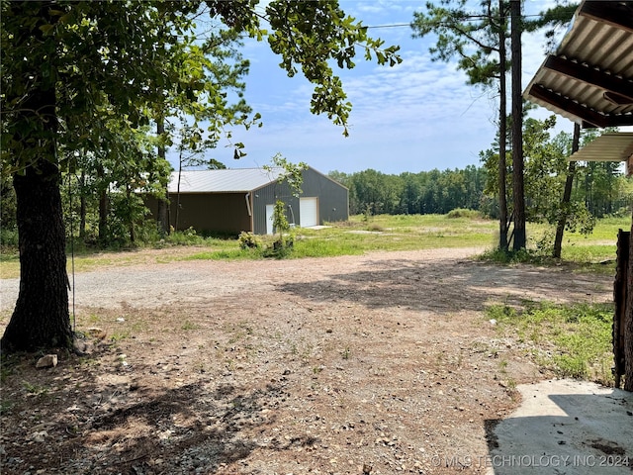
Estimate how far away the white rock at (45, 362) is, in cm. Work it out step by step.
Opposite edges: (36, 362), (58, 360)
True size: about 18.9 cm
Size in the image = sqrt((58 - 36)^2 + (362 - 360)^2) = 22 px
Focal length: about 470 px
Distance = focal length * true size / size in the image = 470 * 18.9 / 22 = 403.8 cm
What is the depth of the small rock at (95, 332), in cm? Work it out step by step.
Opposite edges: (87, 329), (106, 337)
True size: about 22.2 cm
Size in the image = sqrt((106 - 87)^2 + (337 - 329)^2) = 21 px
Distance = focal length * true size / size in the image = 470 * 22.2 / 21 = 496.9 cm
